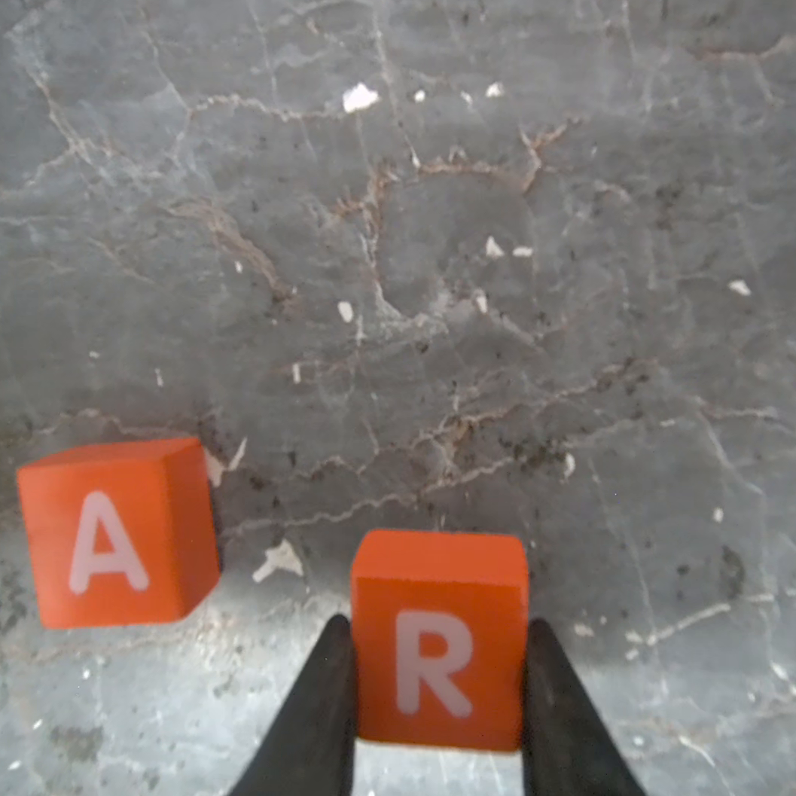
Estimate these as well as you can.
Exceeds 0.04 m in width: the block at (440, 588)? No
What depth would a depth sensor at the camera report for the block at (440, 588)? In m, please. 0.081 m
